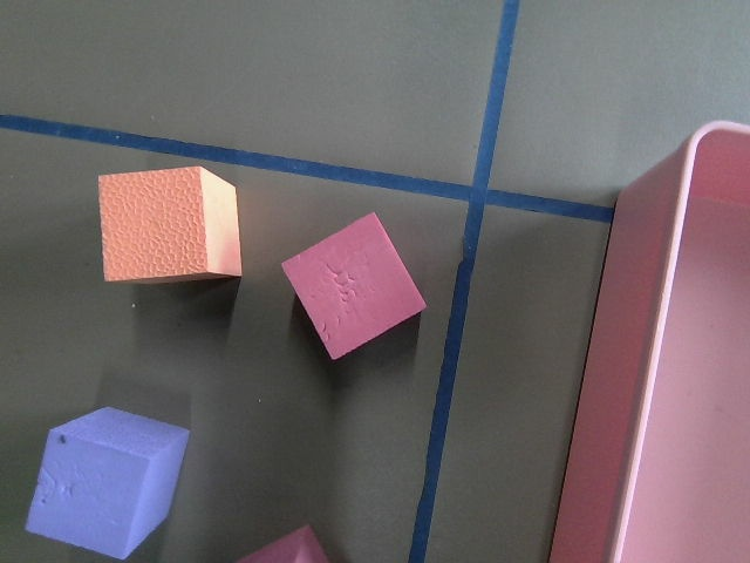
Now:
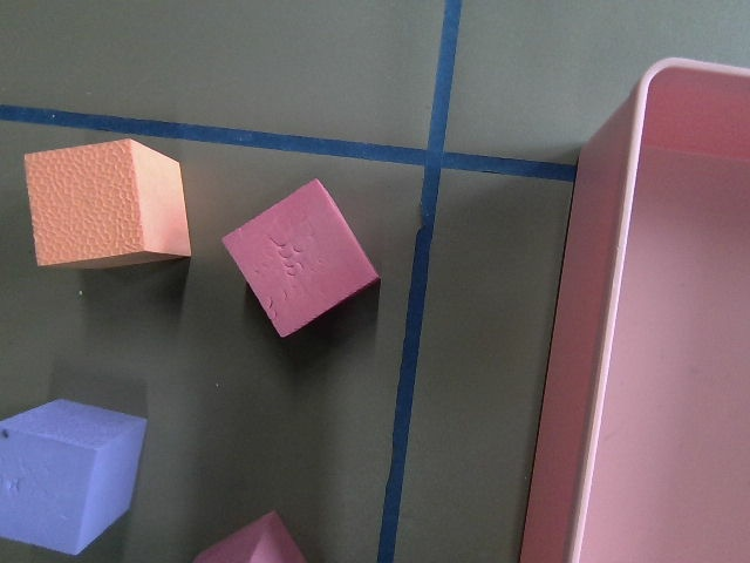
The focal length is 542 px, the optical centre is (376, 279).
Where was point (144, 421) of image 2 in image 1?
[187, 432]
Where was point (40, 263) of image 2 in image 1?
[107, 278]
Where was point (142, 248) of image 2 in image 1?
[205, 269]
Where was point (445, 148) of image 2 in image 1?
[490, 185]
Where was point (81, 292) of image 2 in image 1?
[134, 305]
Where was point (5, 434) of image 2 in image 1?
[62, 440]
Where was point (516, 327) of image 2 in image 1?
[549, 359]
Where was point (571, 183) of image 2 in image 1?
[608, 224]
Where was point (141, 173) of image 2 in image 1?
[207, 198]
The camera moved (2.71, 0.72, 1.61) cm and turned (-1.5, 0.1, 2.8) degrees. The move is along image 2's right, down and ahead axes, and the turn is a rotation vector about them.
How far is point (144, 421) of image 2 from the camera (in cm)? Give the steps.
Match in image 1: (187, 432)
Lens distortion: small
With the camera's turn undone = (187, 432) rotated by (1.5, -0.1, -2.8) degrees = (195, 426)
Shift in x = 195 - 144 = 51 px
Pixels from centre = 195 - 376 = -181 px
Depth = (focal length · move right - pixels from centre · move ahead) / shift = (542 · 2.71 - (-181) · 1.61) / 51 = (1468.82 - (-291.41)) / 51 = 1760.23 / 51 = 34.5 cm
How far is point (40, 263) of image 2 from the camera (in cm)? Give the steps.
Match in image 1: (107, 278)
Lens distortion: small
With the camera's turn undone = (107, 278) rotated by (1.5, -0.1, -2.8) degrees = (106, 277)
Shift in x = 106 - 40 = 66 px
Pixels from centre = 106 - 376 = -270 px
Depth = (focal length · move right - pixels from centre · move ahead) / shift = (542 · 2.71 - (-270) · 1.61) / 66 = (1468.82 - (-434.7)) / 66 = 1903.52 / 66 = 28.8 cm
